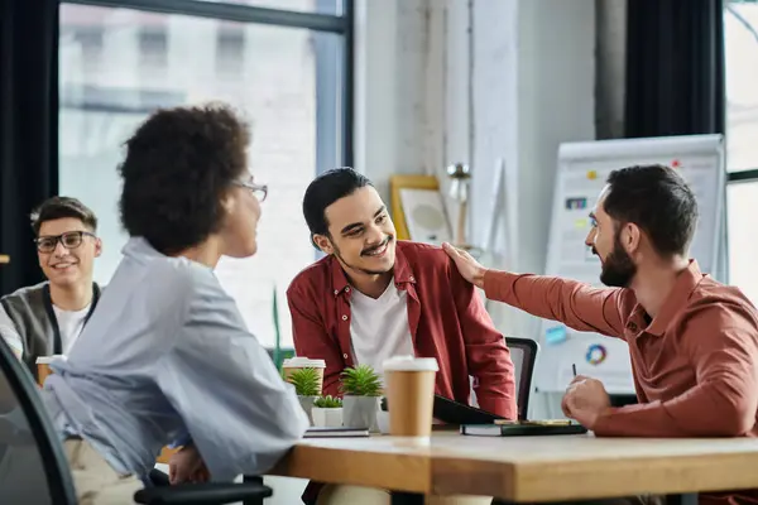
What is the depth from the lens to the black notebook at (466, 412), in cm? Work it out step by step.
Edge pixels: (434, 396), (504, 419)
True size across the line of sight ≈ 14.1 cm
Size in the image = sqrt((504 - 434)^2 + (419 - 396)^2) = 74 px
Focal length ≈ 1190 px
Depth = focal length * true size / size in the image = 1190 * 14.1 / 74 = 226.7 cm
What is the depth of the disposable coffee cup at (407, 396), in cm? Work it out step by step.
Edge pixels: (410, 355), (410, 437)
True size across the line of sight ≈ 12.8 cm
Size in the image = 437 - 355 = 82 px
Depth = focal length * true size / size in the image = 1190 * 12.8 / 82 = 185.8 cm
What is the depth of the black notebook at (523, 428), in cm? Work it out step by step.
Edge pixels: (460, 428), (584, 426)
True size across the line of sight ≈ 21.3 cm
Size in the image = sqrt((584 - 460)^2 + (428 - 426)^2) = 124 px
Depth = focal length * true size / size in the image = 1190 * 21.3 / 124 = 204.4 cm
